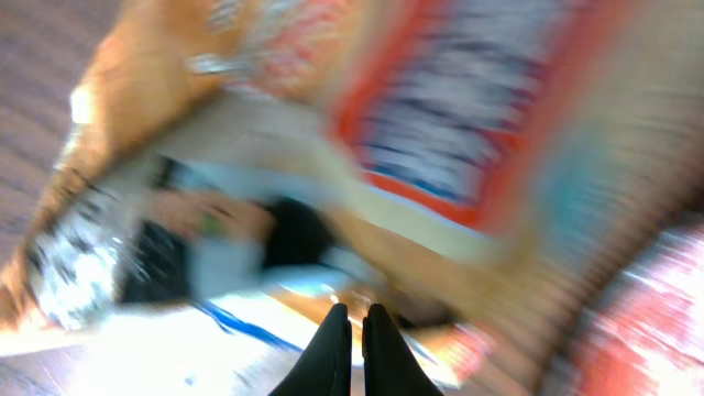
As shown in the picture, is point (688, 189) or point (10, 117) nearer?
point (10, 117)

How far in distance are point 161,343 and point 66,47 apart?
0.289 feet

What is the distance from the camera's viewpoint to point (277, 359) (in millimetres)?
122

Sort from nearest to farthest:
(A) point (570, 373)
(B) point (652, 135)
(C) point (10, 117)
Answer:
(C) point (10, 117)
(B) point (652, 135)
(A) point (570, 373)

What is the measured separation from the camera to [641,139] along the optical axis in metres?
0.108

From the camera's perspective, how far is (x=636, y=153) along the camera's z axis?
0.110 metres

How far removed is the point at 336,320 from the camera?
0.270ft

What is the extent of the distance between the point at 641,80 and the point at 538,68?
0.032m

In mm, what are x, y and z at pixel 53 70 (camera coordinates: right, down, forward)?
(-71, -30, 83)

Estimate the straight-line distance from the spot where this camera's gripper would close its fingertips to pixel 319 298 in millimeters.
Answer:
20

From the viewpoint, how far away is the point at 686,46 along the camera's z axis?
99 millimetres

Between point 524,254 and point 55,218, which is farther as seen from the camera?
point 524,254

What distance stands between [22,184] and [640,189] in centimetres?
18.0

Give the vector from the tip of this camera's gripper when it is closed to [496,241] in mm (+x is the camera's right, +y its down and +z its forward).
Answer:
(47, -20, 22)

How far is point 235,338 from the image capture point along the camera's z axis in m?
0.116

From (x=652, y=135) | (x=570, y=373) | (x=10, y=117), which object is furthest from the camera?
(x=570, y=373)

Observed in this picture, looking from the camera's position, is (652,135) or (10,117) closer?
(10,117)

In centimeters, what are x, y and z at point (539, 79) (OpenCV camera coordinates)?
(5.1, -3.3, 9.8)

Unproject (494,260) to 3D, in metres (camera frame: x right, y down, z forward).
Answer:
(0.047, 0.021, 0.120)

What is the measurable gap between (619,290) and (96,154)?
0.175 metres

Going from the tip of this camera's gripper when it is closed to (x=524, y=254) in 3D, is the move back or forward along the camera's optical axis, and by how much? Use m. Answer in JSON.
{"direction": "forward", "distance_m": 0.025}

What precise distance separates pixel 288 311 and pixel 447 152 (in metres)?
0.069

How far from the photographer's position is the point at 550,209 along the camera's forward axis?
4.49 inches

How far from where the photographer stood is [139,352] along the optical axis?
0.377 feet

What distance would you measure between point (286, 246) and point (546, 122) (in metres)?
0.084

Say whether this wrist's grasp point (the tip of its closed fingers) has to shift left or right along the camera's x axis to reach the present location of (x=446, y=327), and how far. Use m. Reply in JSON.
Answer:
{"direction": "right", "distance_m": 0.033}

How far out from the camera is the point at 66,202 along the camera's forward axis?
0.092m
